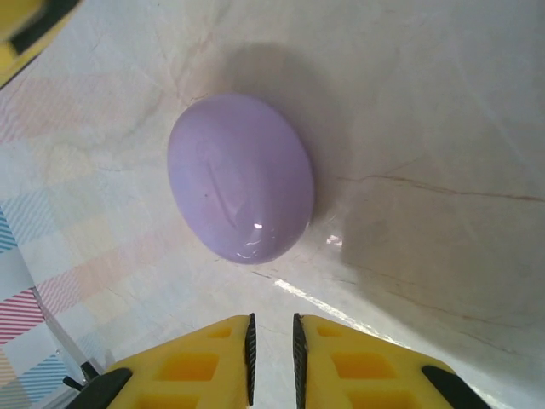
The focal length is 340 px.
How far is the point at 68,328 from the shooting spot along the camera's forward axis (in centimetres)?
48.8

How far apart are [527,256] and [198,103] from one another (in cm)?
8.3

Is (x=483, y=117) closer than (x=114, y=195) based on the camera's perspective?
Yes

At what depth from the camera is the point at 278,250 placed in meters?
0.09

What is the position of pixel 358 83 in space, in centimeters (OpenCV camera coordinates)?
(2.0, -2.7, 7.5)

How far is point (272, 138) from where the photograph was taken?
3.19 inches

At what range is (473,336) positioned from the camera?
0.259 ft

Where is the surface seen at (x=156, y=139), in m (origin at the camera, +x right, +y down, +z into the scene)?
(-0.046, -0.027, 0.138)

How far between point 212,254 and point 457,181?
0.10 meters

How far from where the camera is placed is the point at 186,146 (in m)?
0.09

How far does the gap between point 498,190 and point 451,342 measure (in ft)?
0.14

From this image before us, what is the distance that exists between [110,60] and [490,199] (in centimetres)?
14.6

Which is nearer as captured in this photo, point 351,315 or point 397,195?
point 397,195

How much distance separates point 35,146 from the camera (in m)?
0.26

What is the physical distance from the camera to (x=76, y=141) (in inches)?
7.79

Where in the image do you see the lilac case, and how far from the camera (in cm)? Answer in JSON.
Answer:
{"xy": [240, 190], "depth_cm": 8.2}

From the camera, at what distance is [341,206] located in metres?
0.09

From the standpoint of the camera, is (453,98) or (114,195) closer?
(453,98)
